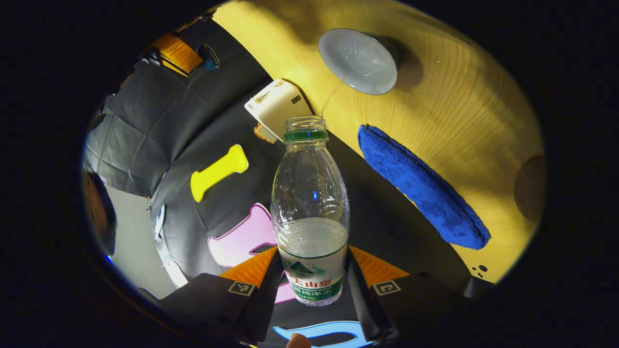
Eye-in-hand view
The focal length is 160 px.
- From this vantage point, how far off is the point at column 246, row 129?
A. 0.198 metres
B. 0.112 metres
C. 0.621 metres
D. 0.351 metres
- C
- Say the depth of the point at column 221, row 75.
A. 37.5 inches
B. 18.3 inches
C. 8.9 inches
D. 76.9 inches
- B
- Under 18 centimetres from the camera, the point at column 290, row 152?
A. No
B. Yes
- B
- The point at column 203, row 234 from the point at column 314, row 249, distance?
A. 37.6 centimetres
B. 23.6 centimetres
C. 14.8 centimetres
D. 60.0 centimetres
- D
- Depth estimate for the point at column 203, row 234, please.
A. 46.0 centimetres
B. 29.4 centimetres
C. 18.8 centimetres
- A
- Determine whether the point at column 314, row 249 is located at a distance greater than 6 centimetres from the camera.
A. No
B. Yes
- B
